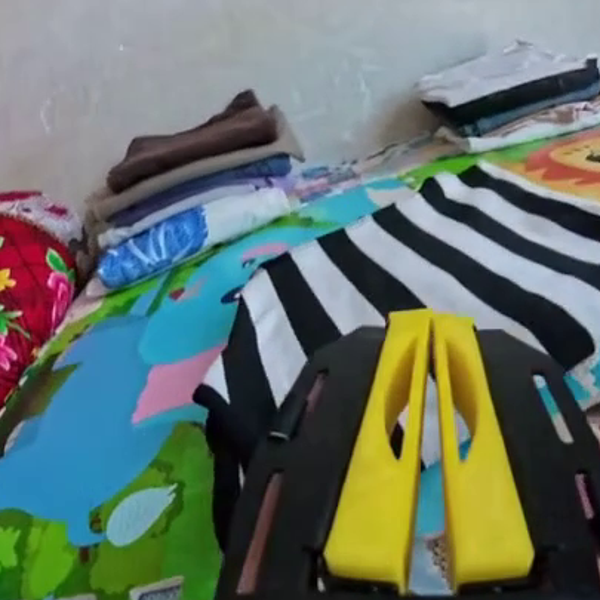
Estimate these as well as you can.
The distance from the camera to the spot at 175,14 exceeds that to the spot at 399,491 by eight hundred eighty-two millimetres.
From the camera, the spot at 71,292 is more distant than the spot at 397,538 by eight hundred sixty-one millimetres.
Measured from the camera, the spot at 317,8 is nine hundred sixty-eight millimetres away.
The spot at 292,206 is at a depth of nine hundred fourteen millimetres.
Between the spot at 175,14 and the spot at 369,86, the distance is five hundred sixty-five millimetres.
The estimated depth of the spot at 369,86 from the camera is one thousand seventy-four millimetres.
